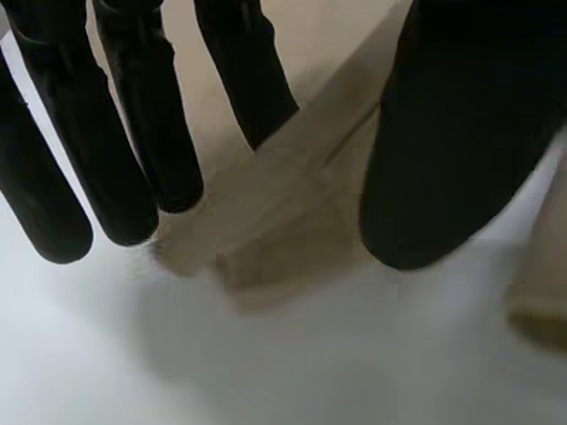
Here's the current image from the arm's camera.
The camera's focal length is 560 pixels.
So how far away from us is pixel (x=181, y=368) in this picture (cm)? 15.8 centimeters
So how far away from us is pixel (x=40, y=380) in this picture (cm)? 18.8 centimeters
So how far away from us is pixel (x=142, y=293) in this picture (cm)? 18.8 centimeters
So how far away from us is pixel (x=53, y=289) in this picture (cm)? 22.0 centimeters
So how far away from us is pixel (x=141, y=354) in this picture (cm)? 17.0 centimeters
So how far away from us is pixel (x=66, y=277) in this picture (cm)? 22.1 centimeters
